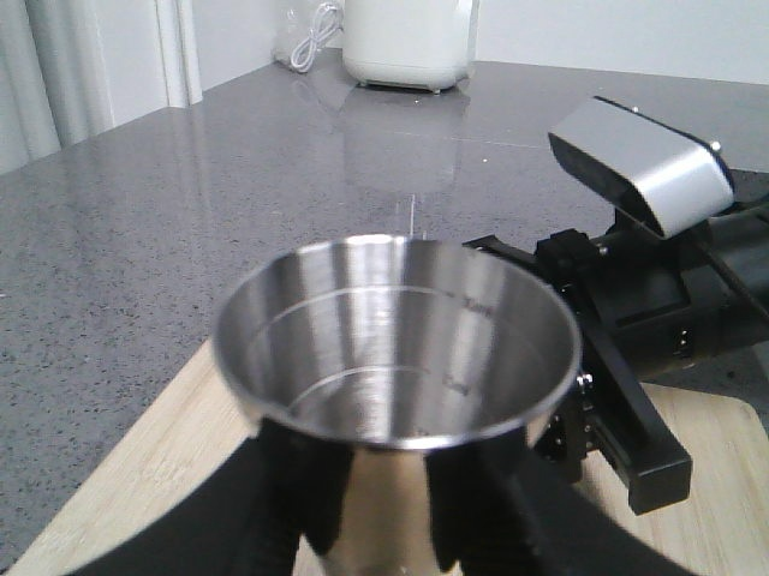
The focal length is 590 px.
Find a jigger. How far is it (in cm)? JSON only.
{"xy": [382, 354], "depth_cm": 11.6}
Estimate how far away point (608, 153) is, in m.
0.198
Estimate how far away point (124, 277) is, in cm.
40.5
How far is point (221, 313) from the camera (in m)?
0.082
